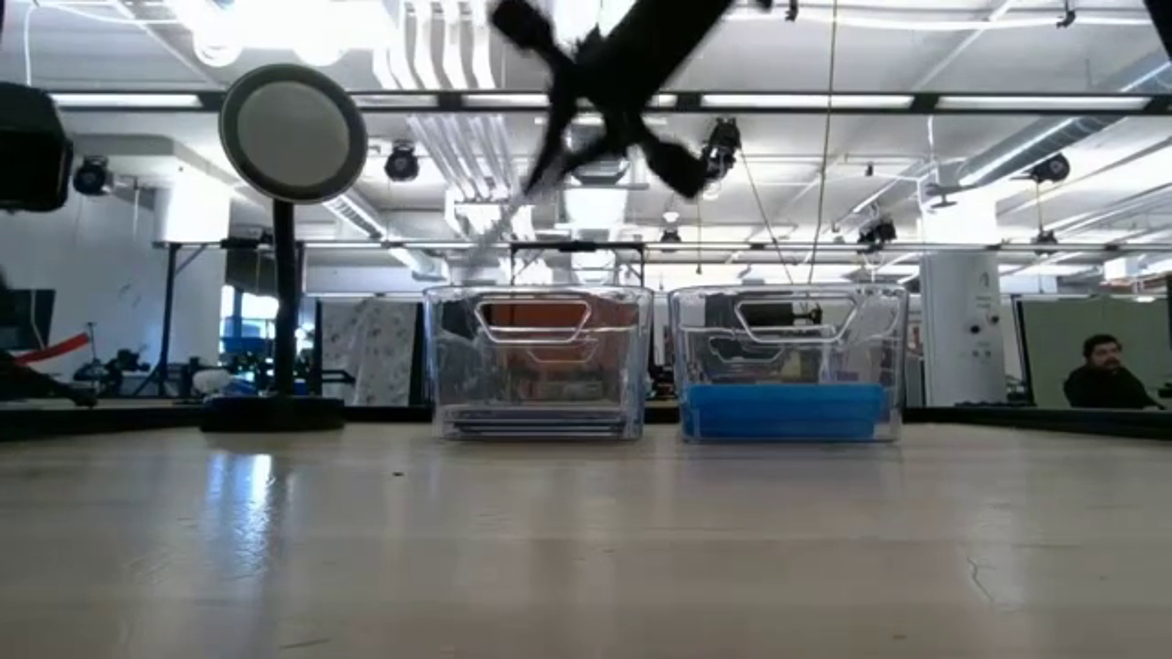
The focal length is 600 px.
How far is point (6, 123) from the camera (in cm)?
24.8
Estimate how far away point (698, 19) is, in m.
0.385
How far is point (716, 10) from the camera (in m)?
0.390
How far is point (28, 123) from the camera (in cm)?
25.3
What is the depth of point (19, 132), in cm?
25.4
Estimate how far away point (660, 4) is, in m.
0.377
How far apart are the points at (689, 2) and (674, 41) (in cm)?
2.4
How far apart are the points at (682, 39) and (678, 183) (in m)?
0.091
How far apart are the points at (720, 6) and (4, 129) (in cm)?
38.1
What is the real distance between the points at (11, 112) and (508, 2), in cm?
24.9
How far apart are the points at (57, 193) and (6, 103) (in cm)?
4.2
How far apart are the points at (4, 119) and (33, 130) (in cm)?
0.9
